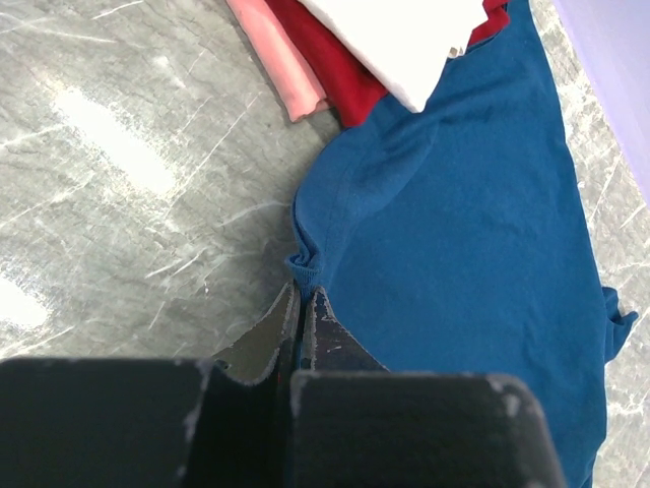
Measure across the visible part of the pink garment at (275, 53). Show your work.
Physical span ≈ 2.4 cm
Edge pixels: (262, 61), (294, 44)
Span in pixels = √((294 − 262)² + (61 − 44)²) = 36 px
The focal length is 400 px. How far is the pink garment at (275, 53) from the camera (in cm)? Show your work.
Distance from the camera = focal length × physical span ÷ span in pixels = 400 × 2.4 ÷ 36 = 26.7 cm
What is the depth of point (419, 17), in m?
0.246
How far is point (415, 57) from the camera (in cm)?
24.7
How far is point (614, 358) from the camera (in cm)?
52.5
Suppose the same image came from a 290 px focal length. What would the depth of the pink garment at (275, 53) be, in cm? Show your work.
Distance from the camera = focal length × physical span ÷ span in pixels = 290 × 2.4 ÷ 36 = 19.3 cm
